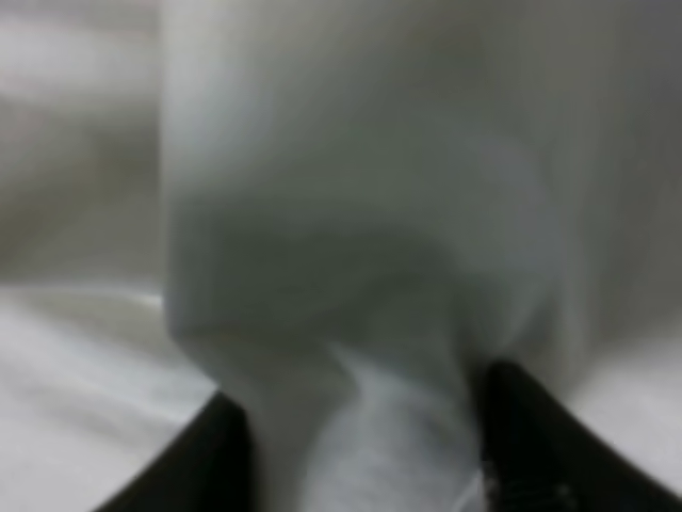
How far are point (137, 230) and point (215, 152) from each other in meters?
0.02

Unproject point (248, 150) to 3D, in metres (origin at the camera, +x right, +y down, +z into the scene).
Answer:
(-0.015, -0.017, 0.109)

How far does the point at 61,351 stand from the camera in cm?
12.5

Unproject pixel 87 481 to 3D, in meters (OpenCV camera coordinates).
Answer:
(-0.053, 0.048, 0.138)

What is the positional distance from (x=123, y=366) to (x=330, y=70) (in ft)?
0.22

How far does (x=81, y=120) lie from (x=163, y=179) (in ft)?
0.05

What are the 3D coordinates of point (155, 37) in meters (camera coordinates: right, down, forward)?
(-0.029, -0.033, 0.101)

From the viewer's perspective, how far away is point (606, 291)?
0.12 meters

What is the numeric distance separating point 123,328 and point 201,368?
16mm

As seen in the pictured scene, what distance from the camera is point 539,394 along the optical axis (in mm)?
105

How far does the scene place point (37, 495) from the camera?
138 mm

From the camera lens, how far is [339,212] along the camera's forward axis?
113mm

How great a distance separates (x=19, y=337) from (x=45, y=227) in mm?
24

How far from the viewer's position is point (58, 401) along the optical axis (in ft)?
0.42

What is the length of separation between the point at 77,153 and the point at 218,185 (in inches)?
0.93

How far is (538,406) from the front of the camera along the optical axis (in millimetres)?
100

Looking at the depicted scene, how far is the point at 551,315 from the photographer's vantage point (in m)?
0.12

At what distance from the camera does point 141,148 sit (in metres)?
0.11
